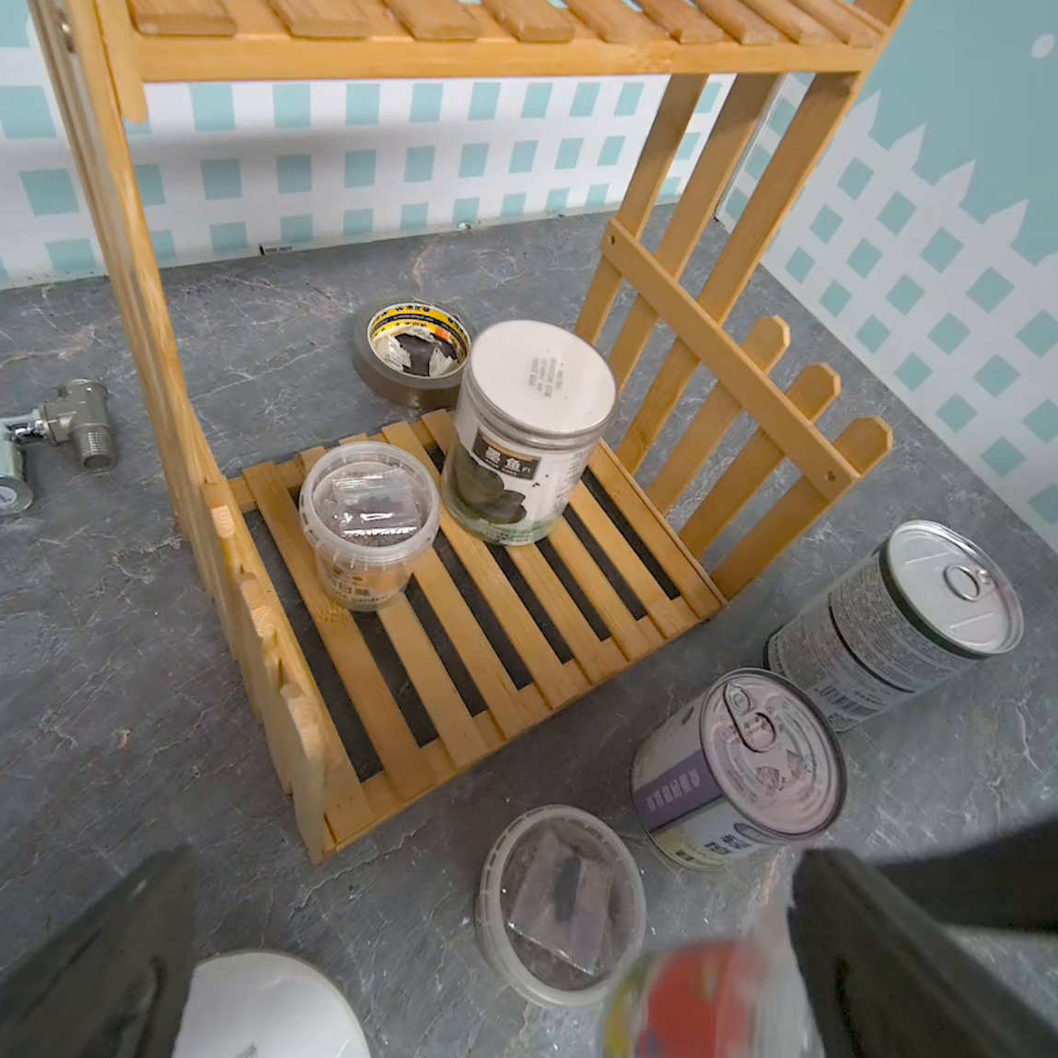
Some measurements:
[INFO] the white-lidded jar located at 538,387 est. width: 76 millimetres
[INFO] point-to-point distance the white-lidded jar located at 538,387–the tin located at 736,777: 202 millimetres
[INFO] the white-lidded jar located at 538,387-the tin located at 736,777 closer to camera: the tin
